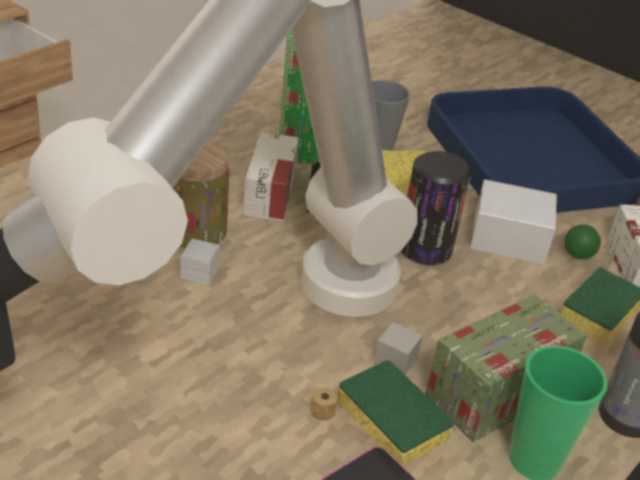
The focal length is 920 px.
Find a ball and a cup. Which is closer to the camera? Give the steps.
Ball: at (582, 241), depth ≈ 108.7 cm
Cup: at (551, 416), depth ≈ 77.6 cm
Comparison: 77.6 < 108.7
Closer: cup
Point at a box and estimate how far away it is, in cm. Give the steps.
Position in the image: (514, 222)
Edges: (476, 214), (554, 230)
Size in the image = sqrt((554 - 476)^2 + (230 - 214)^2) = 80 px
Actual size ≈ 9.1 cm
Depth = focal length * actual size / size in the image = 920 * 9.1 / 80 = 104.7 cm
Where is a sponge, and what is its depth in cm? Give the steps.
Position in the image: (602, 305)
Edges: (582, 284), (625, 323)
Size in the image = sqrt((625 - 582)^2 + (323 - 284)^2) = 58 px
Actual size ≈ 6.2 cm
Depth = focal length * actual size / size in the image = 920 * 6.2 / 58 = 98.3 cm
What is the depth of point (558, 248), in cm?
112.9
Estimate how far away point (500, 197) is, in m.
1.11
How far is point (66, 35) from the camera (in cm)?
339.3
